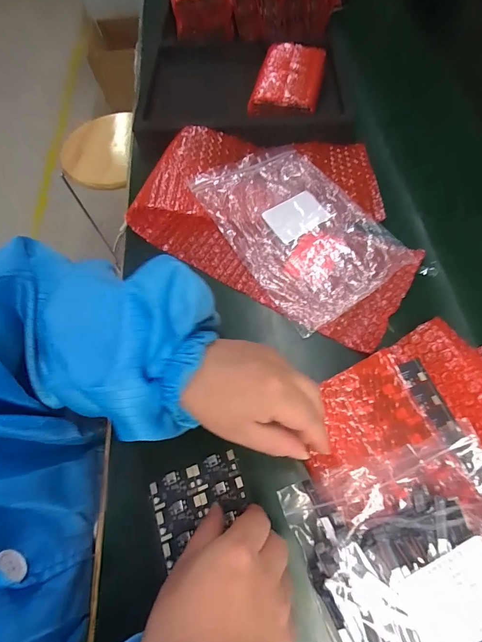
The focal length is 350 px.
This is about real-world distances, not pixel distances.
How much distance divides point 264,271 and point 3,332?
236 millimetres

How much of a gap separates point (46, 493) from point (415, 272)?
14.75 inches

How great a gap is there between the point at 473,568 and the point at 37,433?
0.318 meters

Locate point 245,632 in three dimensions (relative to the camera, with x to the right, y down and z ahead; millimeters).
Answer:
(3, 156, 183)

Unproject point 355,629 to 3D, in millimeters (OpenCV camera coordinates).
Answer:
(78, 206, 237)

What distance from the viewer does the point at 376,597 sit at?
0.777 feet

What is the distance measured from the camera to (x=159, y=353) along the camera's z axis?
0.750 feet

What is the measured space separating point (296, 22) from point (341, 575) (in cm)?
74.2

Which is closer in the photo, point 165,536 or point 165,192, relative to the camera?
point 165,536

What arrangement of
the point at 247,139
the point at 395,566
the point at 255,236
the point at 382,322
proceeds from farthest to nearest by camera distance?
the point at 247,139 > the point at 255,236 > the point at 382,322 > the point at 395,566

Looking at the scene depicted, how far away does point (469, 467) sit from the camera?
241 millimetres

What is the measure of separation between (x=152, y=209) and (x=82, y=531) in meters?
0.309

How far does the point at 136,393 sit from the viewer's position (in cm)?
20.1

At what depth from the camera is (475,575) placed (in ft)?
0.774

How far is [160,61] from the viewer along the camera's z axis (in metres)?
0.594

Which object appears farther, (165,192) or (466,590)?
(165,192)

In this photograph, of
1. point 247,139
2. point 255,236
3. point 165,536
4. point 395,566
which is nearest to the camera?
point 395,566

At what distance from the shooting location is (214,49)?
59.6 cm

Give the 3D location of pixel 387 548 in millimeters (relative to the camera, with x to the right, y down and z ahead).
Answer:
(103, 158, 242)

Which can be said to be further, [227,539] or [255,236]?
[255,236]

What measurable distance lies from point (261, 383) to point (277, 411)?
0.021 metres

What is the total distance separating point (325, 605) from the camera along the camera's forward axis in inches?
9.71

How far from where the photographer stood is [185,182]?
16.44 inches
